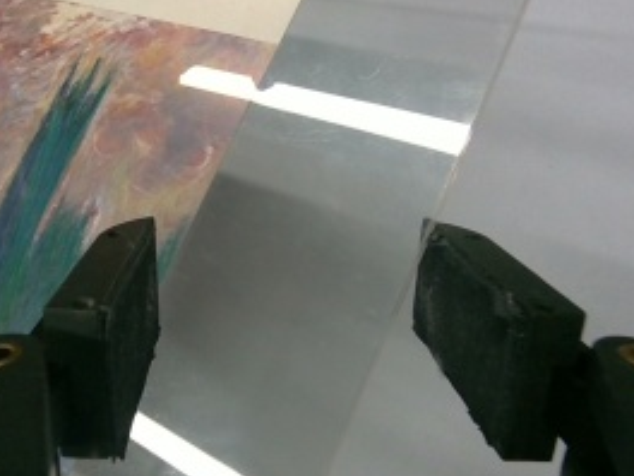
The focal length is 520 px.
farther target (the spot at pixel [601, 448], the spot at pixel [493, 39]) = spot at pixel [493, 39]
the spot at pixel [443, 25] z distance from camera (meters) = 0.210
sensor-to-spot at pixel [596, 85] distance (meters) = 0.188
camera range to the spot at pixel [395, 294] (meters) = 0.176
